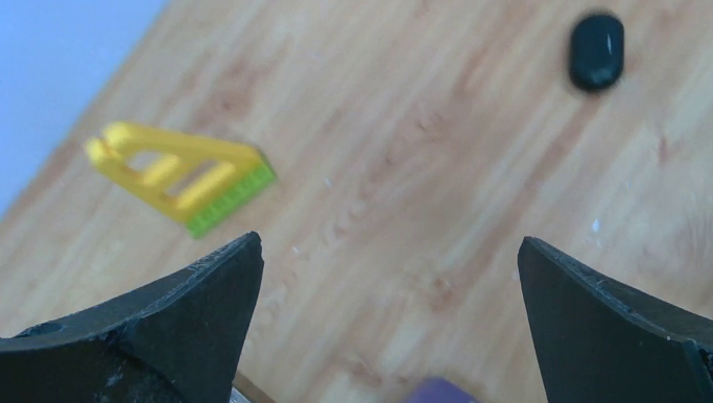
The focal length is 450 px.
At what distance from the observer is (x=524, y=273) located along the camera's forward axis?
0.455 feet

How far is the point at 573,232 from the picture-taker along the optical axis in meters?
0.324

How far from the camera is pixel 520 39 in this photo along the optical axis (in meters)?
0.368

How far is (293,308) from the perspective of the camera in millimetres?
388

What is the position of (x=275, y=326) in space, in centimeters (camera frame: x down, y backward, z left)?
(10.6, -39.1, 6.8)

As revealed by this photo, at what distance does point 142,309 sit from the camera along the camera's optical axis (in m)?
0.088

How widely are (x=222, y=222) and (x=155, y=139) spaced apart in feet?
0.403

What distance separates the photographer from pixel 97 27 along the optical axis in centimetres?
48.1

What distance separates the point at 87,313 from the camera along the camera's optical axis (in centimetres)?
8.9

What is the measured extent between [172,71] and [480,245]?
0.366 m

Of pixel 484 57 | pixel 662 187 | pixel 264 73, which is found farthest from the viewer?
pixel 264 73

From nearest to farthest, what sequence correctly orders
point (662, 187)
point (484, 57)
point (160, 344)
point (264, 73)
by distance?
point (160, 344)
point (662, 187)
point (484, 57)
point (264, 73)

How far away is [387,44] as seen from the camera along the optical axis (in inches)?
16.14

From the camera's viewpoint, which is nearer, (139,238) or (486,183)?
(486,183)

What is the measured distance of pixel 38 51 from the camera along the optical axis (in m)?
0.456

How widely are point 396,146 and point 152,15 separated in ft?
1.080

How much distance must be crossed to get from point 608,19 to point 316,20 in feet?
0.855

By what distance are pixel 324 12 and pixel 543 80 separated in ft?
0.724

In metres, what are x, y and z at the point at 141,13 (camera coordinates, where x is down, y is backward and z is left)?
(-0.205, -0.504, 0.232)

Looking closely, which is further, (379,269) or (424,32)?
(424,32)

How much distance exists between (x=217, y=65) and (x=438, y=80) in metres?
0.232

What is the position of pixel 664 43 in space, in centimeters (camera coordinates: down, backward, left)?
(-12.3, -32.8, -24.0)

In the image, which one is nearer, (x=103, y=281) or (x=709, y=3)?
(x=709, y=3)
